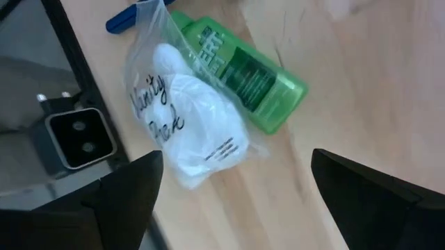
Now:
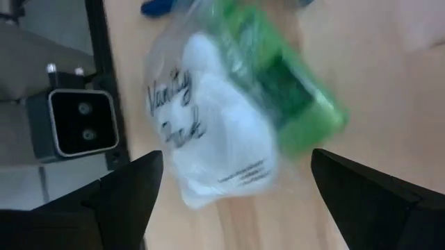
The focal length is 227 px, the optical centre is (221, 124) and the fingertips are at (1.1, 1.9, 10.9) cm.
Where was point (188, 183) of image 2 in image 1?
[181, 168]
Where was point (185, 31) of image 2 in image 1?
[150, 43]
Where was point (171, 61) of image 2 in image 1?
[144, 69]
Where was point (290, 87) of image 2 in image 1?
[255, 75]
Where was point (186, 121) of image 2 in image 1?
[168, 118]
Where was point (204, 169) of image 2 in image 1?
[190, 153]
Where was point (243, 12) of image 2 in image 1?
[201, 25]
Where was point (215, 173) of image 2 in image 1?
[199, 154]
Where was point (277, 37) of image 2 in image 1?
[231, 34]
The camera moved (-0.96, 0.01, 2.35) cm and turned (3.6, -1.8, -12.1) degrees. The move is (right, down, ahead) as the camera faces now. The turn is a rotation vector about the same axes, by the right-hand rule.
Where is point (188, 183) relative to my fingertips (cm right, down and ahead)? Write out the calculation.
Same point in image 1: (181, 168)
Lens distortion: small, but the point shifts too little to triangulate reliably
Depth by eye ≈ 12.6 cm
Right of the camera = (x - centre x) * depth / focal length = (188 - 221) * 12.6 / 227 = -1.8 cm
Down from the camera = (y - centre y) * depth / focal length = (183 - 124) * 12.6 / 227 = 3.3 cm
From the fingertips = (right, down, depth) - fingertips = (-1.8, 3.3, 12.6) - (1.1, 1.9, 10.9) = (-2.9, 1.4, 1.7) cm
Between the fingers? no
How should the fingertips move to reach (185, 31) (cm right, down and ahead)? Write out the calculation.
Same point in image 1: (150, 43)
Lens distortion: small
Corrected for the turn = (150, 43) rotated by (-3.6, 1.8, 12.1) degrees = (176, 47)
Parallax in y = 47 - 31 = 16 px
Pixels from centre = 47 - 124 = -77 px
Depth = (focal length * move down - pixels from centre * move ahead) / parallax = (227 * 0.01 - (-77) * 2.35) / 16 = (2.27 - (-180.95)) / 16 = 183.22 / 16 = 11.5 cm
Right of the camera = (x - centre x) * depth / focal length = (185 - 221) * 11.5 / 227 = -1.8 cm
Down from the camera = (y - centre y) * depth / focal length = (31 - 124) * 11.5 / 227 = -4.7 cm
From the fingertips = (right, down, depth) - fingertips = (-1.8, -4.7, 11.5) - (1.1, 1.9, 10.9) = (-2.9, -6.6, 0.6) cm
Between the fingers? no
